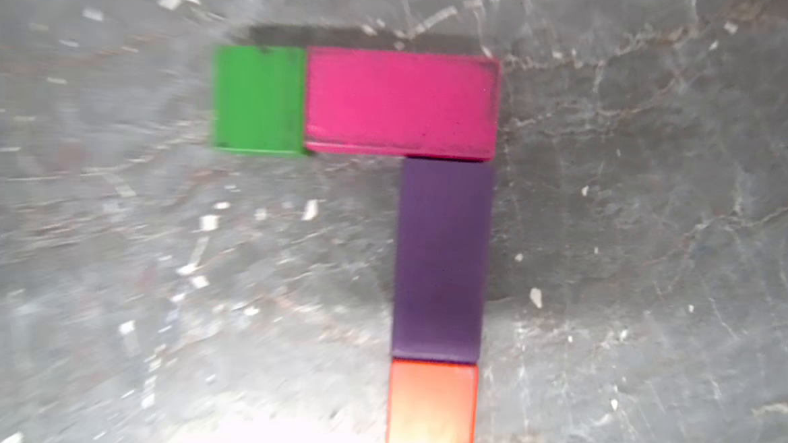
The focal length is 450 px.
I need the length of the magenta-pink bar block at (396, 104). Roughly is fine. Reply in plain English. About 6 centimetres.
Width of the green block at (261, 76) please. Roughly is fine. Reply in plain English. 3 centimetres wide.
What's the range from the camera to the magenta-pink bar block at (396, 104)? Roughly is fine. Reply in plain English. Close to 14 centimetres.
